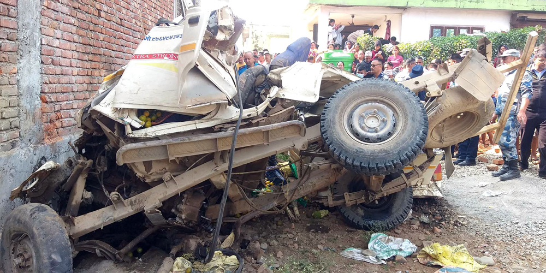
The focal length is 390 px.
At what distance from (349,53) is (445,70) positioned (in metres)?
6.05

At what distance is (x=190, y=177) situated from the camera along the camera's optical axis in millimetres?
3430

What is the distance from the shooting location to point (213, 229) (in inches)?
153

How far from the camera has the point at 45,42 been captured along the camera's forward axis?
4.42m

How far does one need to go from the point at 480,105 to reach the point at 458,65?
1.59 feet

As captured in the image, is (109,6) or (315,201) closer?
(315,201)

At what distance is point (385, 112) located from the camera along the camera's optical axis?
3.51m

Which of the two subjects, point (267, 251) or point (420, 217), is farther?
point (420, 217)

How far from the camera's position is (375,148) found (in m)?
3.35

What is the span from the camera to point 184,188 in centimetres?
341

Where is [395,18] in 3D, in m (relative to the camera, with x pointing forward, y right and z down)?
(18.11, 5.72, -5.49)

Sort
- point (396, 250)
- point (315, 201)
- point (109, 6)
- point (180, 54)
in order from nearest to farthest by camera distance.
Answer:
point (180, 54) < point (396, 250) < point (315, 201) < point (109, 6)

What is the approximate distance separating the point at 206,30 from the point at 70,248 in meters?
2.14

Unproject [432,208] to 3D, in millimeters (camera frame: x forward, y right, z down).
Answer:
(5207, 2142, 970)

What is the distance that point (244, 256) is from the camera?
12.6 feet

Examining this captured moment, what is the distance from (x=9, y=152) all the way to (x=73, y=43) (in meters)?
1.73

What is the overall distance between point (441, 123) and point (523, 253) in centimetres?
152

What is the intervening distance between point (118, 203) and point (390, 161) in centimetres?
237

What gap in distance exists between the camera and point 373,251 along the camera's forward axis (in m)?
3.85

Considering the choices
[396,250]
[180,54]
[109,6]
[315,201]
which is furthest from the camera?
[109,6]

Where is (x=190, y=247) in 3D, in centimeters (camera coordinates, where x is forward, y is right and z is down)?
(369, -79, 105)

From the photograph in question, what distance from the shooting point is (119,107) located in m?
3.28
